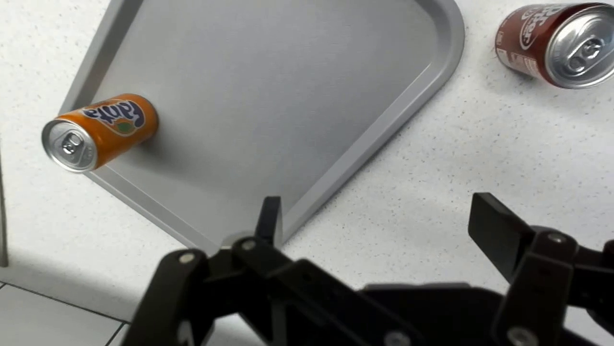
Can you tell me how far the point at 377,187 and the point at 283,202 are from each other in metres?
0.119

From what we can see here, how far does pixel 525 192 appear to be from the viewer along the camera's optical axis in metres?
0.382

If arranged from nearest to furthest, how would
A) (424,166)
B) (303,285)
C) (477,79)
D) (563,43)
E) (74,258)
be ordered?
(303,285) → (563,43) → (477,79) → (424,166) → (74,258)

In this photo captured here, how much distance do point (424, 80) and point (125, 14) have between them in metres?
0.322

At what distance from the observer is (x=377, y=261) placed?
17.67 inches

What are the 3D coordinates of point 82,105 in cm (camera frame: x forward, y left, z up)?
(42.5, 27.4, 8.2)

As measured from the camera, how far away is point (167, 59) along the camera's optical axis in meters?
0.394

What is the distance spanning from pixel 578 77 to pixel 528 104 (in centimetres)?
11.7

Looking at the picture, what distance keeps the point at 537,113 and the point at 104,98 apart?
0.479 metres

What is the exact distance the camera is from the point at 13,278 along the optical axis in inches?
22.23

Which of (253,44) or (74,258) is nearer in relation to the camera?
(253,44)

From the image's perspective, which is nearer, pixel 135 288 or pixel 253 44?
pixel 253 44

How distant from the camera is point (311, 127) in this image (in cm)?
39.6

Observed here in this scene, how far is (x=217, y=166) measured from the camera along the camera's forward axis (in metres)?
0.436

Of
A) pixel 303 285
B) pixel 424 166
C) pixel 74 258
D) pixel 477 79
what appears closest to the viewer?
pixel 303 285

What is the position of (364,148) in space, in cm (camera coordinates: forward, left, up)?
(39.0, -6.1, 2.8)

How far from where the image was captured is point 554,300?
0.083m

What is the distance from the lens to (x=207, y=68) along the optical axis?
0.391 metres

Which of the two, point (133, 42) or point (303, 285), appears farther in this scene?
point (133, 42)

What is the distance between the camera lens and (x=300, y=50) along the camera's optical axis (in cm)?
36.9

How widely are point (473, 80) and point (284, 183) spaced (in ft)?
0.767

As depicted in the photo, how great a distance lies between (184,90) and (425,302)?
380 millimetres

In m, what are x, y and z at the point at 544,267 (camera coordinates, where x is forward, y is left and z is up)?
(0.095, -0.063, -0.026)
